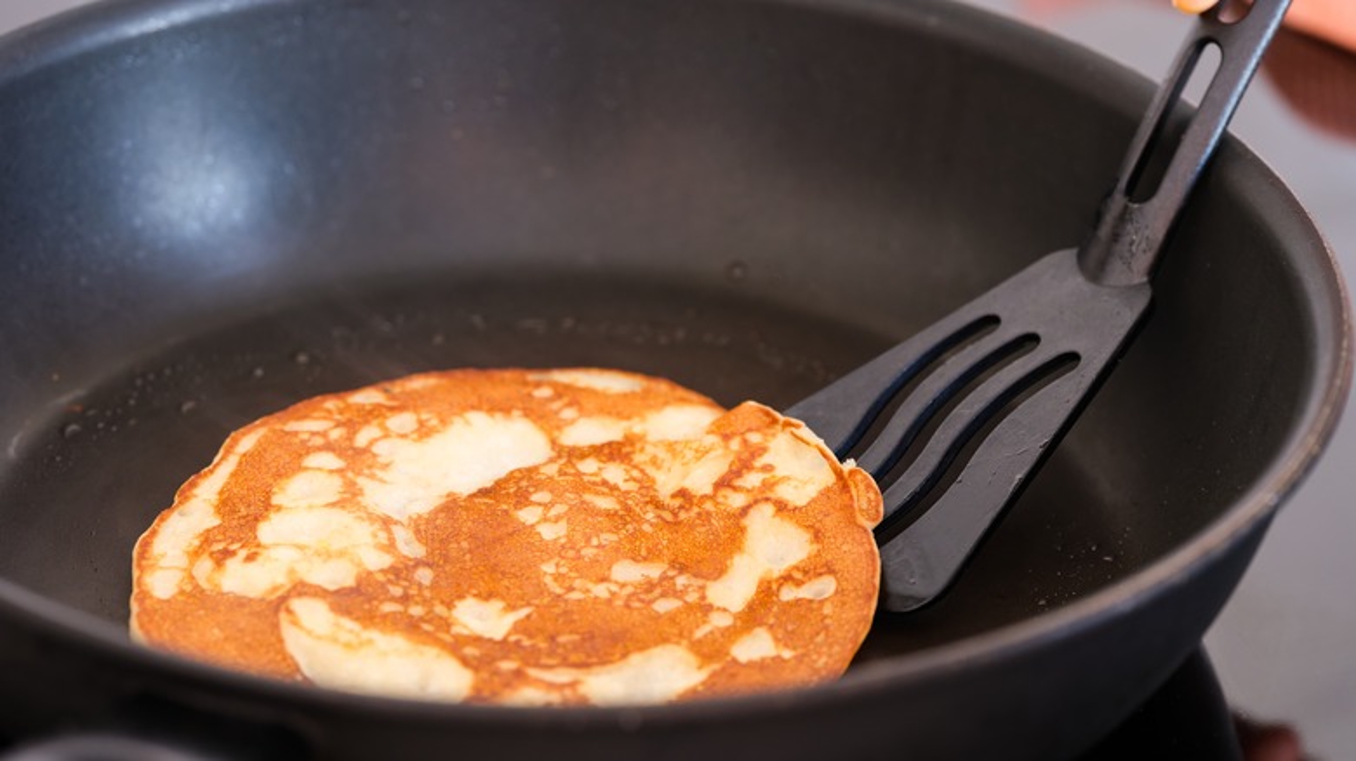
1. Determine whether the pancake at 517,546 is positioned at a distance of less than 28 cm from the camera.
no
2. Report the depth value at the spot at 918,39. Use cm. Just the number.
53.8
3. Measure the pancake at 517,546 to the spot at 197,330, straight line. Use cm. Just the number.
12.0
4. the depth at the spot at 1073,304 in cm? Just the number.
48.6
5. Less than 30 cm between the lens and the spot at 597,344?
no
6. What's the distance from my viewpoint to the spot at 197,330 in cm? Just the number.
53.0
